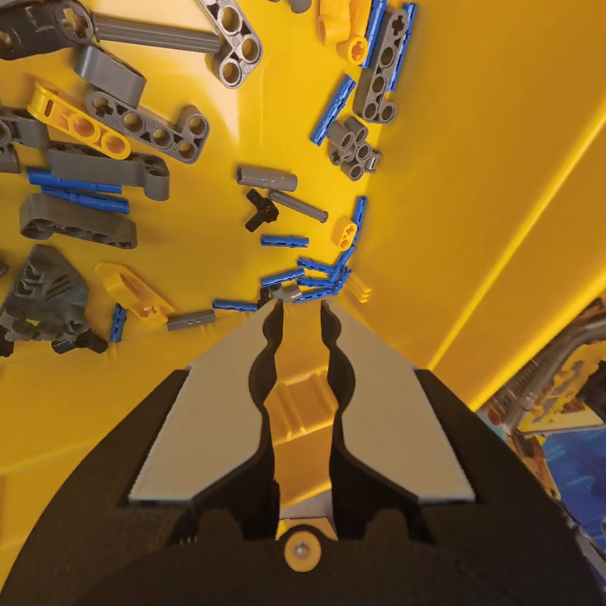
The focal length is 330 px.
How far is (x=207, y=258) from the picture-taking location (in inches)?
6.04

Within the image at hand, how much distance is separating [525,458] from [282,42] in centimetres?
17.3

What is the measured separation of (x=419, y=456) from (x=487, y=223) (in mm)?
83

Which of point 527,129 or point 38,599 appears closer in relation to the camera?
point 38,599

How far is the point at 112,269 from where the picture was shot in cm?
13.6

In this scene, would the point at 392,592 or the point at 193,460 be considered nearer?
the point at 392,592

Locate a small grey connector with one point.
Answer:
(290,292)

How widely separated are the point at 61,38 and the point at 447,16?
108 mm

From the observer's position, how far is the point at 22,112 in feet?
0.311

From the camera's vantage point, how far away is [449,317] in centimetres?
13.7

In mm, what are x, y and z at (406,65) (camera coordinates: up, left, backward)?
(84, -37, -129)

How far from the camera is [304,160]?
142mm

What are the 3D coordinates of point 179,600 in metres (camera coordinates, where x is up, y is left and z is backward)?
(-0.042, 0.017, -0.042)

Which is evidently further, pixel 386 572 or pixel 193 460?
pixel 193 460

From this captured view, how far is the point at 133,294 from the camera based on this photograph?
14.2 cm

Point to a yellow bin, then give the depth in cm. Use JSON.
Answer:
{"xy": [511, 133], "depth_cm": 10.1}

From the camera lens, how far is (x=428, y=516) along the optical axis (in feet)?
0.184

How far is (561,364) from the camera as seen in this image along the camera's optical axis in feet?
0.358
